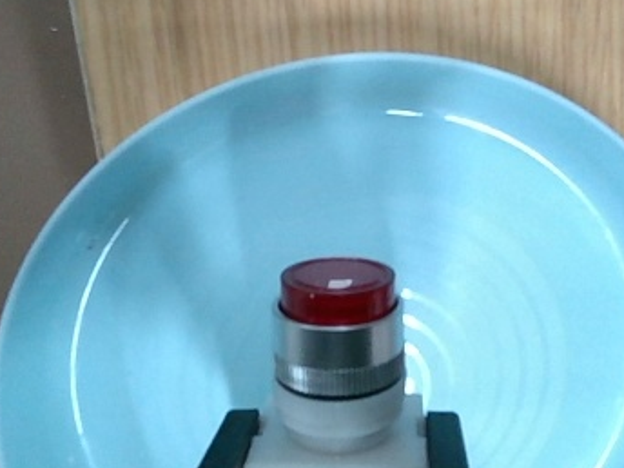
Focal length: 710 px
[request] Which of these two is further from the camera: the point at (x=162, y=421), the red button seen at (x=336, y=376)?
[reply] point at (x=162, y=421)
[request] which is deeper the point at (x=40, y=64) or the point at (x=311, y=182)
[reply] point at (x=40, y=64)
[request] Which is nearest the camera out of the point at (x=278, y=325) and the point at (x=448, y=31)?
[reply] point at (x=278, y=325)
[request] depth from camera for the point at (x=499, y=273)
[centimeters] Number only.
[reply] 18.4
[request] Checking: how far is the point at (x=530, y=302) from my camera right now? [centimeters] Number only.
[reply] 18.7
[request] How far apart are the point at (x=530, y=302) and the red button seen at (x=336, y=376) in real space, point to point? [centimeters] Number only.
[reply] 7.7
